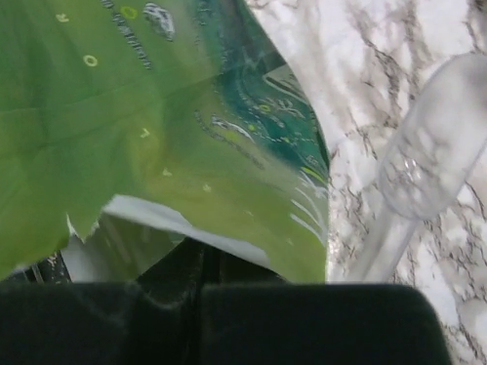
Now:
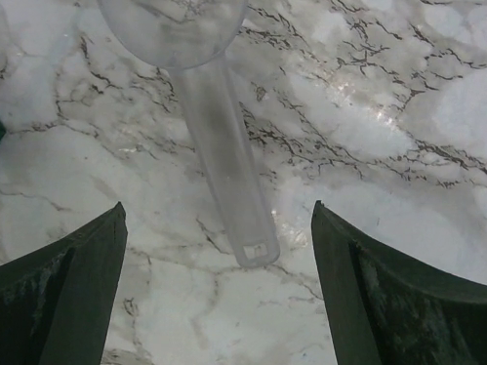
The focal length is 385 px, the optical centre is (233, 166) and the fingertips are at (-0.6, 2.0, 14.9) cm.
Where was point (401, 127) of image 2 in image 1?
[457, 310]
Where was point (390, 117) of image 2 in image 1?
[455, 301]
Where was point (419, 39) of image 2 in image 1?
out of view
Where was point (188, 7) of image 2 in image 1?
[399, 176]
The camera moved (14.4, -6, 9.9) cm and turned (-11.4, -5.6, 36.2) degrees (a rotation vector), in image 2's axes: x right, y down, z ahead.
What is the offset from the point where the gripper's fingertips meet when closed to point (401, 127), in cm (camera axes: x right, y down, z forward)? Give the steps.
Match in image 1: (457, 310)
Lens distortion: small
Corrected for the turn = (457, 310) rotated by (11.4, 5.6, -36.2) degrees = (526, 62)
Parallax in x = 526 - 401 = 125 px
Pixels from centre = 526 - 233 = 293 px
Depth = (focal length * move right - pixels from centre * move ahead) / parallax = (385 * 14.4 - 293 * 9.9) / 125 = (5544 - 2900.7) / 125 = 2643.3 / 125 = 21.1 cm
Right of the camera = (x - centre x) * depth / focal length = (401 - 233) * 21.1 / 385 = 9.2 cm
Down from the camera = (y - centre y) * depth / focal length = (127 - 166) * 21.1 / 385 = -2.1 cm
From the fingertips = (right, down, depth) - fingertips = (9.2, -2.1, 21.1) - (-0.6, 2.0, 14.9) = (9.8, -4.1, 6.2) cm
Would closing now pinch that exact spot? no
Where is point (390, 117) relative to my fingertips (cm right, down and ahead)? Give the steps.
Match in image 1: (455, 301)
Lens distortion: small
Corrected for the turn = (455, 301) rotated by (11.4, 5.6, -36.2) degrees = (519, 56)
Parallax in x = 519 - 390 = 129 px
Pixels from centre = 519 - 233 = 286 px
Depth = (focal length * move right - pixels from centre * move ahead) / parallax = (385 * 14.4 - 286 * 9.9) / 129 = (5544 - 2831.4) / 129 = 2712.6 / 129 = 21.0 cm
Right of the camera = (x - centre x) * depth / focal length = (390 - 233) * 21.0 / 385 = 8.6 cm
Down from the camera = (y - centre y) * depth / focal length = (117 - 166) * 21.0 / 385 = -2.7 cm
From the fingertips = (right, down, depth) - fingertips = (8.6, -2.7, 21.0) - (-0.6, 2.0, 14.9) = (9.2, -4.7, 6.1) cm
Would closing now pinch that exact spot? no
